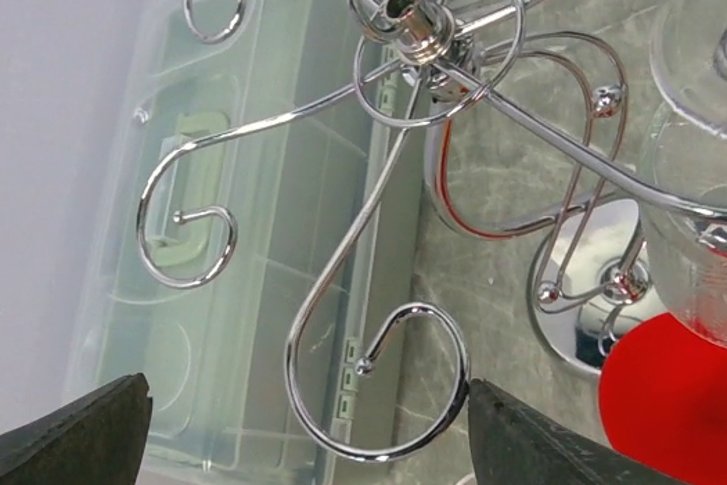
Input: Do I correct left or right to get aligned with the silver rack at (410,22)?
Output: right
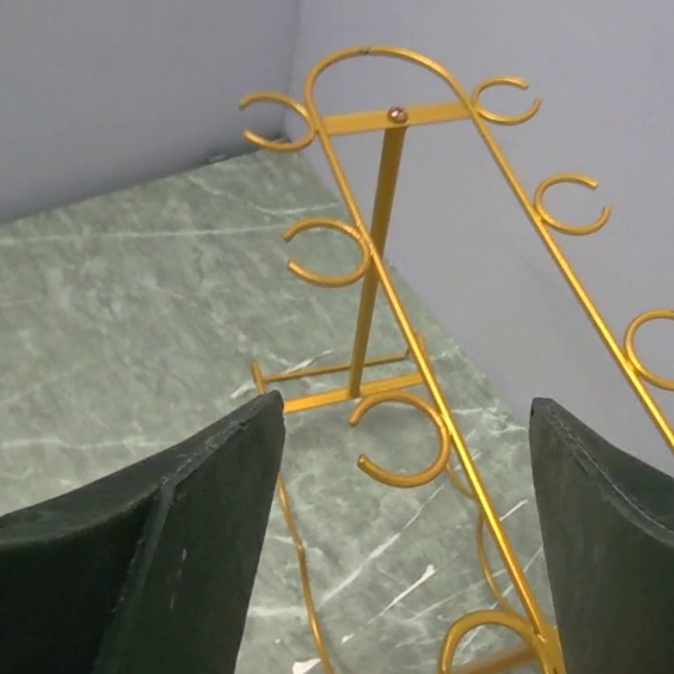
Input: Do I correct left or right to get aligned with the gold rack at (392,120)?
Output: left
